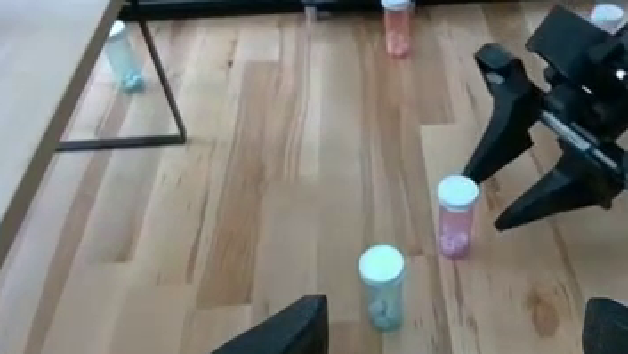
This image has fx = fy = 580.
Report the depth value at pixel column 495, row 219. 41.6 centimeters, roughly.
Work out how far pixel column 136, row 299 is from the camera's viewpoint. Looks like 41.4 centimeters.
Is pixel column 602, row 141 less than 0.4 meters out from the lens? Yes
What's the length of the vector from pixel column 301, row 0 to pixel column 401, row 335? Just about 40.6 centimeters.
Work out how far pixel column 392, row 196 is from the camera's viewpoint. It's about 44.8 centimeters away.
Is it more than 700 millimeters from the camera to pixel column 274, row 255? No
